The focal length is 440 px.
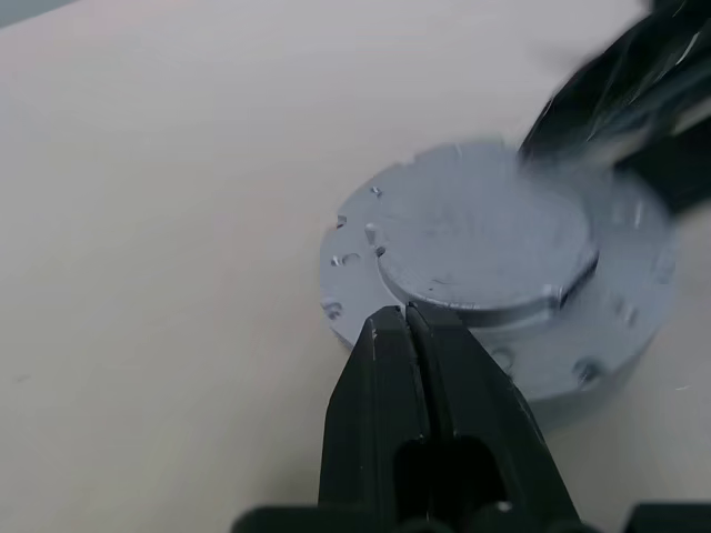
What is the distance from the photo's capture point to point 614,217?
0.110 meters

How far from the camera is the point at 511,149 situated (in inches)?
5.06

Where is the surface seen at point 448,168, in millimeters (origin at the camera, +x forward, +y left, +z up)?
(129, -27, 30)

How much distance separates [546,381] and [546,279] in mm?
23

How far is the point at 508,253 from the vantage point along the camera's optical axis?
0.349ft

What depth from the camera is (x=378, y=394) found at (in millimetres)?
65

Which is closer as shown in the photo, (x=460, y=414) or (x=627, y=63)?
(x=460, y=414)

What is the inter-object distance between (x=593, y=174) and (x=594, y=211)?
0.021m

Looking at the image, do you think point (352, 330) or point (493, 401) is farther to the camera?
point (352, 330)

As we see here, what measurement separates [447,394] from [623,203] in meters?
0.080

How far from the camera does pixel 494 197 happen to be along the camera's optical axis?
0.118 metres

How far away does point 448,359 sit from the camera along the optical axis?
7.3 centimetres

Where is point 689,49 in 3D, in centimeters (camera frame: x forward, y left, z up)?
(10.5, -8.0, 5.3)

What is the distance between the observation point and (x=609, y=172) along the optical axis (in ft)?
0.416

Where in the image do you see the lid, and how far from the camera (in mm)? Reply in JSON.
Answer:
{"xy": [479, 239], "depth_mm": 111}

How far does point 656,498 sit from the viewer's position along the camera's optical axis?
0.335 ft
